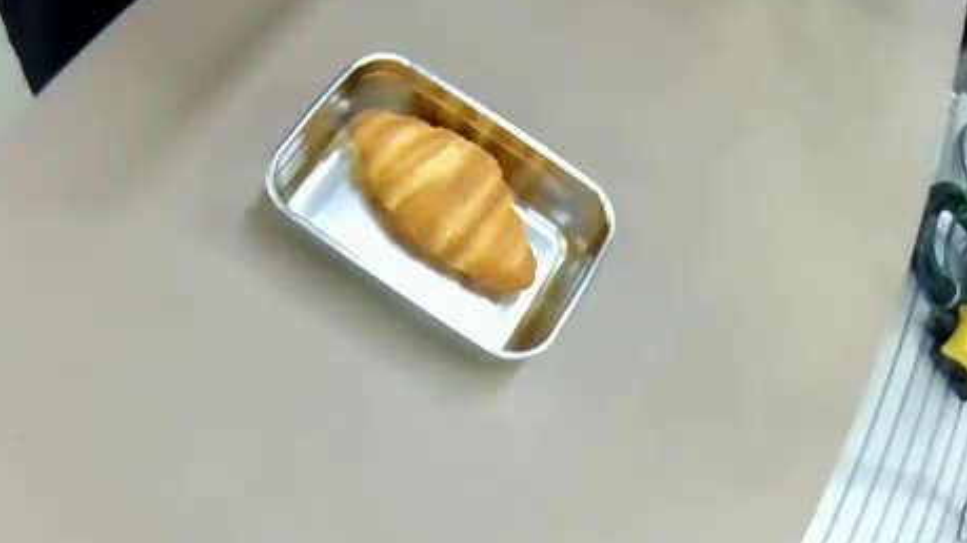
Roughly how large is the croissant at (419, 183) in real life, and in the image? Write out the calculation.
True size ≈ 12.8 cm
Opposite edges: (352, 142), (531, 252)
Size in pixels = √((531 - 352)² + (252 - 142)²) = 210 px
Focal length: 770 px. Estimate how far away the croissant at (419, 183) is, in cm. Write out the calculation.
Depth = focal length × true size / size in pixels = 770 × 12.8 / 210 = 46.9 cm
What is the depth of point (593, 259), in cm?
44.3
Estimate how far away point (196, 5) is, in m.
0.483
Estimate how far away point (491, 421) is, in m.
0.457
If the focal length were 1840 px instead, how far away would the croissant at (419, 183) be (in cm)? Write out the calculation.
Depth = focal length × true size / size in pixels = 1840 × 12.8 / 210 = 112.2 cm
